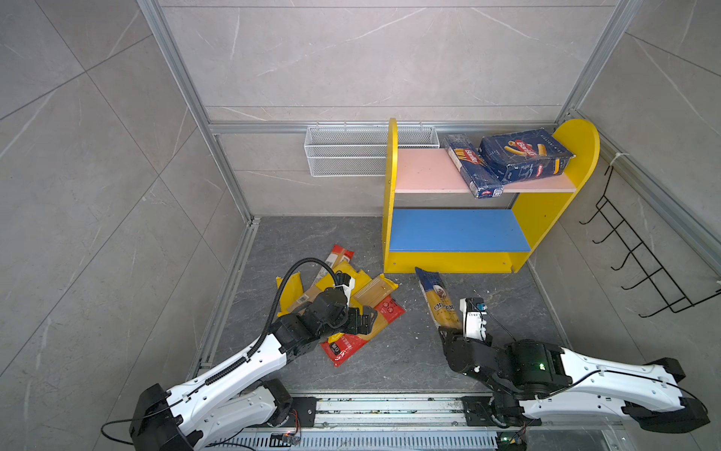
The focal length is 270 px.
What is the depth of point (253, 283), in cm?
101.6
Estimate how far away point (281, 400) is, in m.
0.645
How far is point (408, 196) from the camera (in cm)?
119.2
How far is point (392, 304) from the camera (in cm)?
92.8
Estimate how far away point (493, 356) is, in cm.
47.9
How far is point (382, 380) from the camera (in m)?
0.806
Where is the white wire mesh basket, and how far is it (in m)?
(349, 155), 0.898 m
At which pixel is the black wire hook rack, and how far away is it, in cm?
(635, 246), 69.0 cm
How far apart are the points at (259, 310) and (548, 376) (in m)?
0.834
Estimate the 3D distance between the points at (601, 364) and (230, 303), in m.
1.022
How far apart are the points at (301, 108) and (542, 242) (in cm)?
90.5
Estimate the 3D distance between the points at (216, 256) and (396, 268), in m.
0.679
